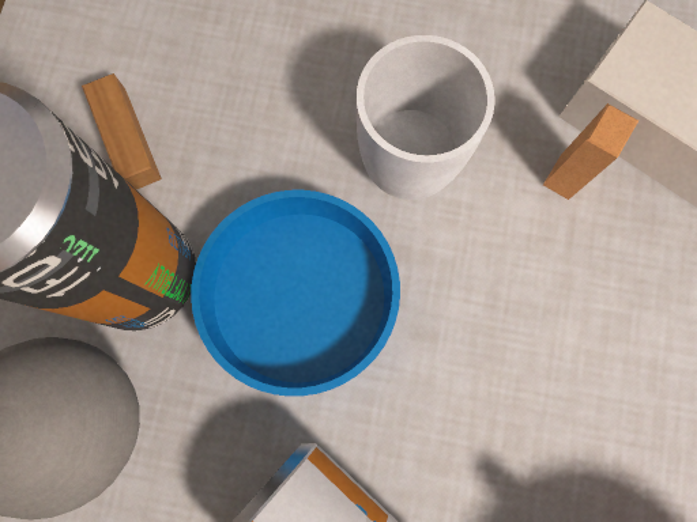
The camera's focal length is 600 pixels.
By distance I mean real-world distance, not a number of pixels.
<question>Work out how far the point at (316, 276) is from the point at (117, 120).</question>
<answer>4.5 inches</answer>
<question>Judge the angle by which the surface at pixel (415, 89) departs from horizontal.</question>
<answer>85 deg</answer>
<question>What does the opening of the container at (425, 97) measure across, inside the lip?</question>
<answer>1.9 inches</answer>
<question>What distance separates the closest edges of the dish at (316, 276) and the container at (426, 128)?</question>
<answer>0.7 inches</answer>
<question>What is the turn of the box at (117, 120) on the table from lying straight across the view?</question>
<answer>66 deg</answer>
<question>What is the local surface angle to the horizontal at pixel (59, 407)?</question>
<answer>36 deg</answer>
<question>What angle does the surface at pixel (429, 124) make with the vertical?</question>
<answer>89 deg</answer>
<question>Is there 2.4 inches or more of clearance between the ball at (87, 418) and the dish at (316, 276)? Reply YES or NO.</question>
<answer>NO</answer>
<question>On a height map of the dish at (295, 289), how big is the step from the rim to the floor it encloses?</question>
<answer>0.7 inches</answer>
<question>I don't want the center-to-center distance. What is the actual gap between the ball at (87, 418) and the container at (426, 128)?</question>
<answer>5.1 inches</answer>
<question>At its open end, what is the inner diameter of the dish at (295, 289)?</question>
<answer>3.2 inches</answer>
